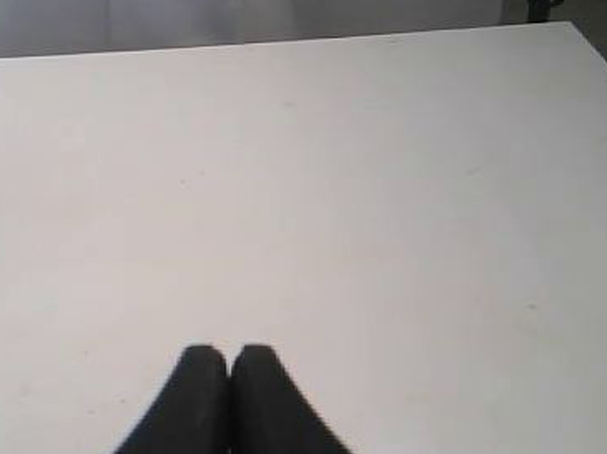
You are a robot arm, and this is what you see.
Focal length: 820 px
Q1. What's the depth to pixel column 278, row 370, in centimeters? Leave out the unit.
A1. 10.6

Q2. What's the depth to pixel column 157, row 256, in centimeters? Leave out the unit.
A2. 43.8

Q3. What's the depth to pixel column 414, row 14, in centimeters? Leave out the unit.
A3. 84.7

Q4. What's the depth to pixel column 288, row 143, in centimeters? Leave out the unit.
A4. 53.5

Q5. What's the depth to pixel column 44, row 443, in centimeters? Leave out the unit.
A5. 33.5

